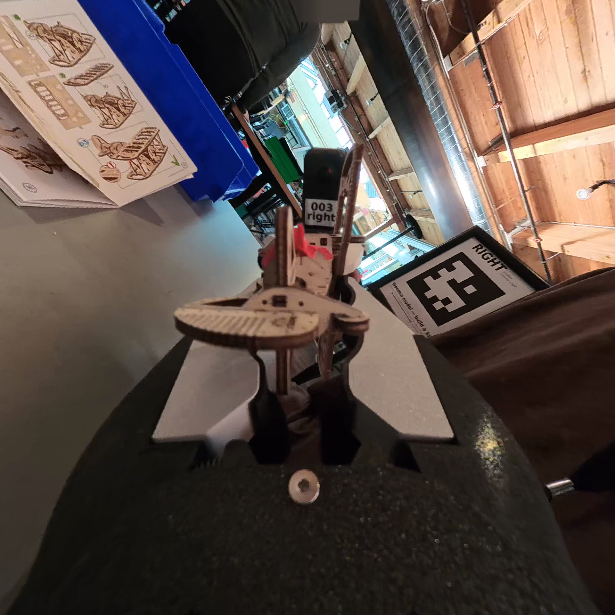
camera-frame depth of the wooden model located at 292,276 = 10.9 centimetres
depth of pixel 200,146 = 37.5 centimetres
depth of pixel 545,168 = 312.5 centimetres
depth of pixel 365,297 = 11.6 centimetres
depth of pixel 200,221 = 39.6 centimetres
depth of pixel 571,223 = 323.2 centimetres
